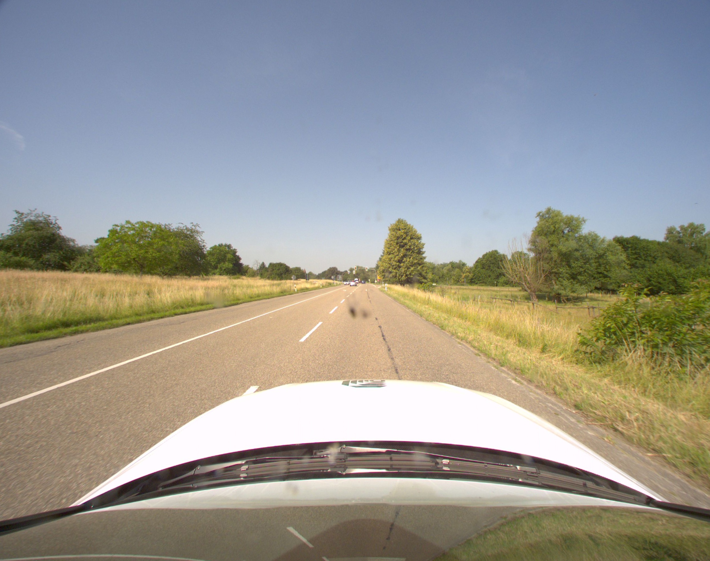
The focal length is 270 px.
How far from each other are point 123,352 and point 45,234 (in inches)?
2543

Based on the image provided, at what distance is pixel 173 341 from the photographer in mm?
6687

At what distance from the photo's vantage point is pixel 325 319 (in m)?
10.4

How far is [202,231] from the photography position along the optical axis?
53270mm

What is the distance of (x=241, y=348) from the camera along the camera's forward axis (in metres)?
5.98

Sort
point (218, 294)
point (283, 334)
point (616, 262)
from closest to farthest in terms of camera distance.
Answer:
point (283, 334) → point (218, 294) → point (616, 262)

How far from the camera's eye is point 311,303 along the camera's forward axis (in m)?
17.4

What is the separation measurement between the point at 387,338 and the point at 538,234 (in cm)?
5938

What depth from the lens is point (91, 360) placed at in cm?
510

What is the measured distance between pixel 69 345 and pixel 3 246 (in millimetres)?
65355

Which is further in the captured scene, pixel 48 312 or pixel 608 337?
pixel 48 312

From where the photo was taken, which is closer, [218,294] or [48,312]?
[48,312]

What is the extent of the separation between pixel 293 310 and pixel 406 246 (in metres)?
40.2

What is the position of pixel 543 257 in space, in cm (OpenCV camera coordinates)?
(3561, -411, 5151)

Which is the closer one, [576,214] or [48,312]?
[48,312]

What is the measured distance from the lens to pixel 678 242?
66454mm

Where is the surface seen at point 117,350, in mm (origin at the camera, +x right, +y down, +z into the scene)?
(-5289, 1545, 5796)

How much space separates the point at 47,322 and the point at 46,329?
0.24 m

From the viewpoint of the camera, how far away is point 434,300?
17212 millimetres

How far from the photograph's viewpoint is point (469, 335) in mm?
7077

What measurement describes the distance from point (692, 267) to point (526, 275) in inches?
1612

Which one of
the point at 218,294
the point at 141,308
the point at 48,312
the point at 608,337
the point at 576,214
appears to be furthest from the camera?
the point at 576,214

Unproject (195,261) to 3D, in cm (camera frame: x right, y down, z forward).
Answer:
(-3200, -334, 5173)
